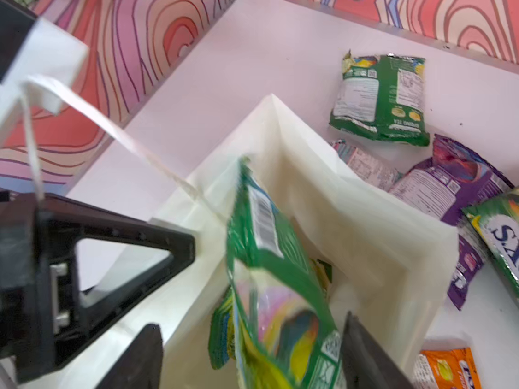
To land the fingertips on the orange pouch seen at column 446, row 384, translate the gripper 7.3 inches to the right, 8.6 inches down and 4.5 inches forward.
The approach depth from the fingertips to the purple pouch seen at column 453, row 180 is about 10.0 inches.
To grasp the green snack pouch seen at column 379, row 105, the jaws have to slide right.
Projected onto the approach axis, the distance from the fingertips to the green snack pouch seen at column 379, row 105 comes to 14.6 inches.
